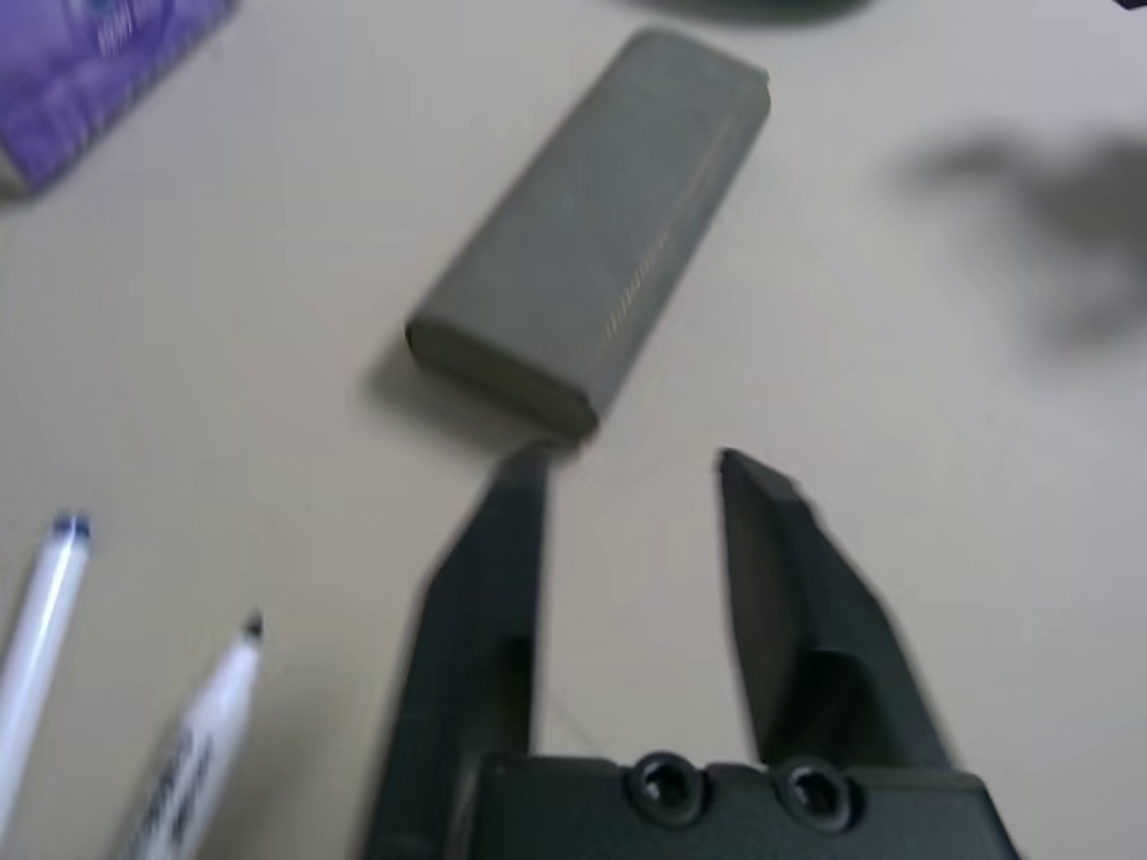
Edge to edge, the case spans 0.057m.
In camera coordinates, the case has a depth of 0.206m.
